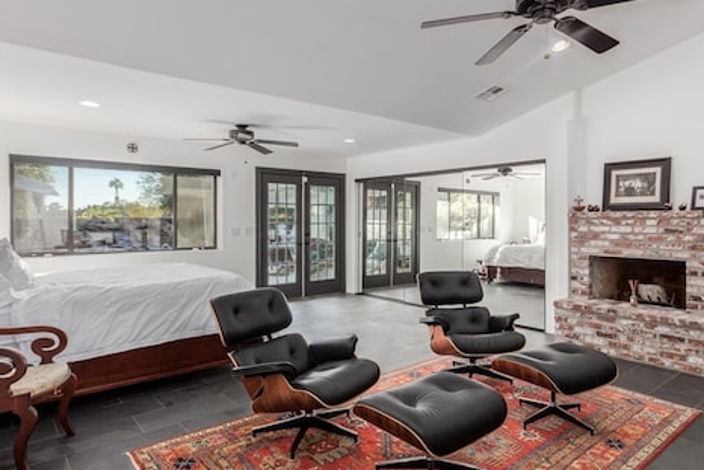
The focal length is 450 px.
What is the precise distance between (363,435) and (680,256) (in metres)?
3.52

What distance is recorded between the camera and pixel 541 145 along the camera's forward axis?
528cm

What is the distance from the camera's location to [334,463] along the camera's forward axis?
255 cm

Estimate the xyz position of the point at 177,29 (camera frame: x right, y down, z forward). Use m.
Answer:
(-1.14, -1.36, 2.98)

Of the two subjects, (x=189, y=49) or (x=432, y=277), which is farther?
(x=432, y=277)

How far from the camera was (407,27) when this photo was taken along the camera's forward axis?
3262 millimetres

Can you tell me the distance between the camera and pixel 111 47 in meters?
3.11

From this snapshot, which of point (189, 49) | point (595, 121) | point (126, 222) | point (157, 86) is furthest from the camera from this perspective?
point (126, 222)

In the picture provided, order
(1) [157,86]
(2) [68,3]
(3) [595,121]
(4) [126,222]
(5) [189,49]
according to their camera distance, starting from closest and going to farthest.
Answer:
(2) [68,3] → (5) [189,49] → (1) [157,86] → (3) [595,121] → (4) [126,222]

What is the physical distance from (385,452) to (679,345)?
314cm

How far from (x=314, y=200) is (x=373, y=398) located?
19.6ft

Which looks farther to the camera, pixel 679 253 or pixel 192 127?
pixel 192 127

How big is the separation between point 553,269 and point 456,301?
5.79 feet

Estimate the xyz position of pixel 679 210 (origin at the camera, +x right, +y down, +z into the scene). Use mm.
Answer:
(3183, -236, 4141)

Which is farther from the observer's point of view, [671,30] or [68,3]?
[671,30]

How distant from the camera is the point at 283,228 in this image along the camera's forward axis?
25.5 ft

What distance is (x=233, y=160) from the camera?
7.10 metres

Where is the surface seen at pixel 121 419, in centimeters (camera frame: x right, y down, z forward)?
(-159, 128, 323)

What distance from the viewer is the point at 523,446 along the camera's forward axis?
269 centimetres

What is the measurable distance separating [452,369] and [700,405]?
1.87 metres

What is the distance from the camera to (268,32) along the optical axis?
3.13 metres

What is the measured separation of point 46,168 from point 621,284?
6.99 metres

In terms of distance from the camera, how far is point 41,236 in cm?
572
